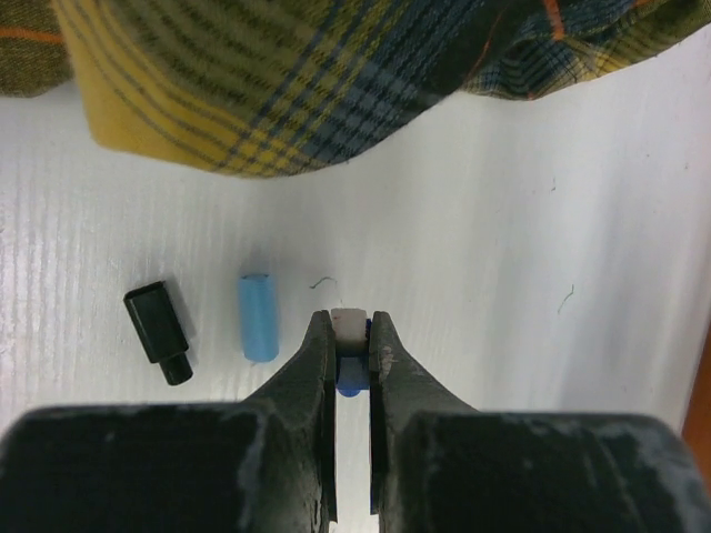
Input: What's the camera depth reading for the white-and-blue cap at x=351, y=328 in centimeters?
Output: 12.4 cm.
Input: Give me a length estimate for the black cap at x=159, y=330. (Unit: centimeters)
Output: 3.5 cm.
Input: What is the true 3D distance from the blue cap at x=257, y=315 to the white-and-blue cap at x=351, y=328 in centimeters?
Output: 4.4 cm.
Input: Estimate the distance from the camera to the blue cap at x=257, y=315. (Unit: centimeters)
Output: 15.2 cm.
